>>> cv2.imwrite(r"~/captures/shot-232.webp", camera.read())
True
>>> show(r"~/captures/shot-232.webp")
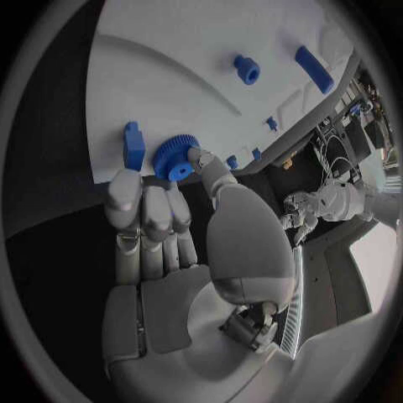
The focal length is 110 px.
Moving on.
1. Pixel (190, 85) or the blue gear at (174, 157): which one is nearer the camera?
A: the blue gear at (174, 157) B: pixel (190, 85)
B
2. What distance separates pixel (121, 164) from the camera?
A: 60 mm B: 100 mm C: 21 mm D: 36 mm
B
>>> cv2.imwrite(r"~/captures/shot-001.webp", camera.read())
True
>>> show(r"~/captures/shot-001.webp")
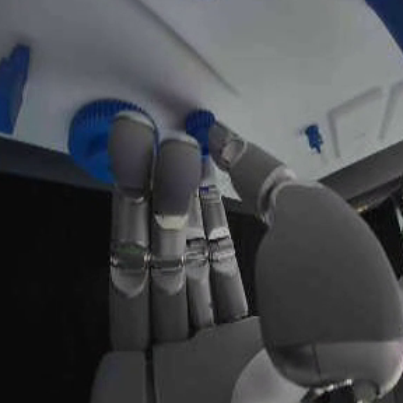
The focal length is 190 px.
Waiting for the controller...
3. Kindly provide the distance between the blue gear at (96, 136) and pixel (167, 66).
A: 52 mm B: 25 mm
A
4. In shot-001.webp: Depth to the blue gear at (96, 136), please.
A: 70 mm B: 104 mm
B
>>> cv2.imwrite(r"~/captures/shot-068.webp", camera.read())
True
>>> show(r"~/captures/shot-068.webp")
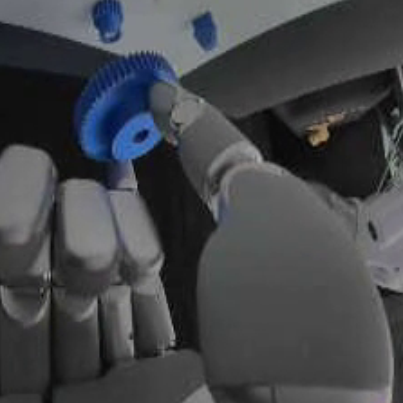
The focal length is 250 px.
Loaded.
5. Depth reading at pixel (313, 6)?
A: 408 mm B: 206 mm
B
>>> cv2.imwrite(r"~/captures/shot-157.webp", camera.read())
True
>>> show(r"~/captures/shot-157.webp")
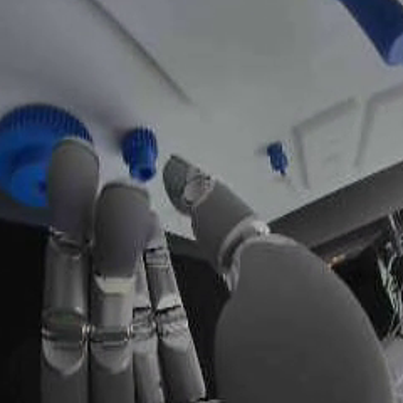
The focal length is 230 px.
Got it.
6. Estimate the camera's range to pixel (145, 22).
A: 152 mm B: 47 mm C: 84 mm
C
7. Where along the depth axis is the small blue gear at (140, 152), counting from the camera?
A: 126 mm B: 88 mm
A
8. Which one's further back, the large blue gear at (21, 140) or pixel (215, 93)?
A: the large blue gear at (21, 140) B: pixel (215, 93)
B
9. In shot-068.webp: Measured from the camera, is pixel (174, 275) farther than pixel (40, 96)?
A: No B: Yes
B
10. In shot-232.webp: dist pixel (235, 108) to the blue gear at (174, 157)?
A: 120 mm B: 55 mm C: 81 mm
C
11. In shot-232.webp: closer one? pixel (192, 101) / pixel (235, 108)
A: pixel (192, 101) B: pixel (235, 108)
A
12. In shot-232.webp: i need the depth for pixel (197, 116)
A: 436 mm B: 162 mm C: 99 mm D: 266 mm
C
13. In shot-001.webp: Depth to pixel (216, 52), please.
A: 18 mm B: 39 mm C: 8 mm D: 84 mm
D
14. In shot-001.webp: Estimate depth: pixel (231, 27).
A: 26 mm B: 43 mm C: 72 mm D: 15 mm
C
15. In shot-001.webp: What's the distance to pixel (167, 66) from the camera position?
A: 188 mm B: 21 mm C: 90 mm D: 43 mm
C
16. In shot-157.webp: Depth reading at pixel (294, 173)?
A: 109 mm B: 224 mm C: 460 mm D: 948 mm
B
